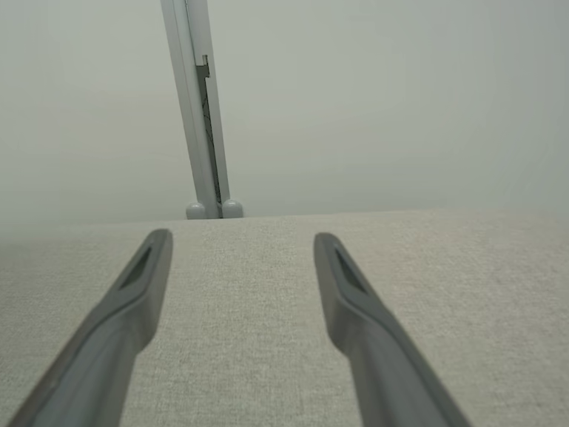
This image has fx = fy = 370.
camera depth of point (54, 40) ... 53.9 cm
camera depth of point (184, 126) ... 61.2 cm
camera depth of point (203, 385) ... 20.0 cm
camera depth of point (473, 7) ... 53.4 cm
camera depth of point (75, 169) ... 64.6 cm
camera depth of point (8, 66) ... 55.5 cm
